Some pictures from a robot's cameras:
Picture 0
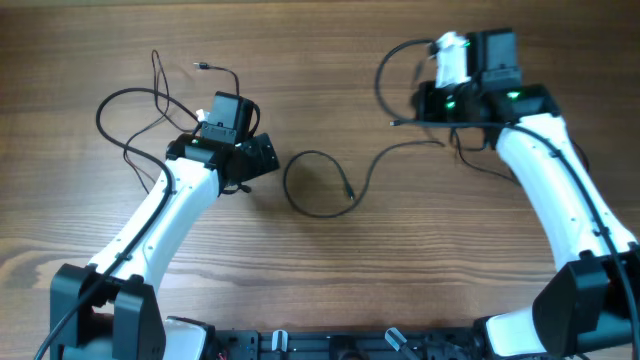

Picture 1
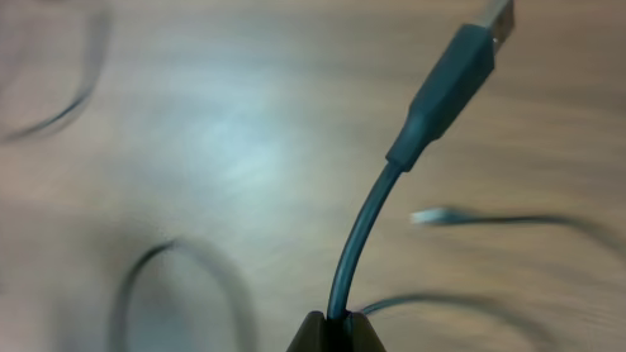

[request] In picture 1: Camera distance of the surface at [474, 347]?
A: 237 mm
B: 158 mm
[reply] A
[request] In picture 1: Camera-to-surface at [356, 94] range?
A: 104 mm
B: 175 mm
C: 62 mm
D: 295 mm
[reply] D
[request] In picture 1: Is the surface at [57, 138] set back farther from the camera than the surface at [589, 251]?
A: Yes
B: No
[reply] A
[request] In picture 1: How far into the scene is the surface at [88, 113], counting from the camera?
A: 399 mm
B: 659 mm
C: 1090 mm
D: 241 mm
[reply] A
